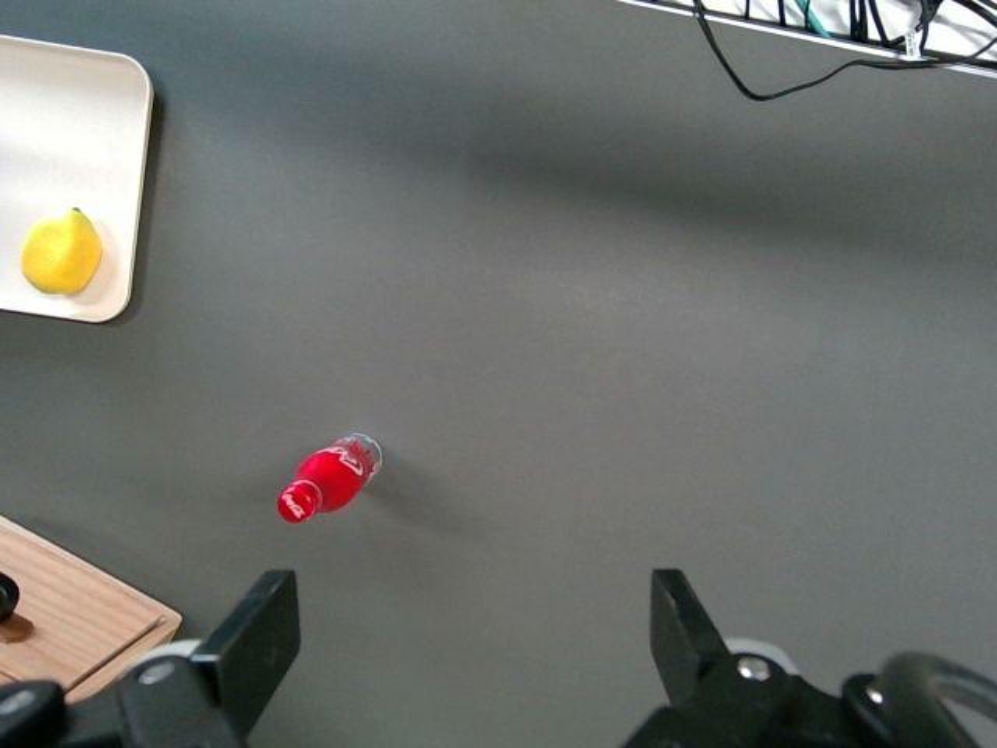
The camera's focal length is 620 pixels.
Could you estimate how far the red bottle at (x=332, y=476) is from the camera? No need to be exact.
I'd estimate 0.54 metres.
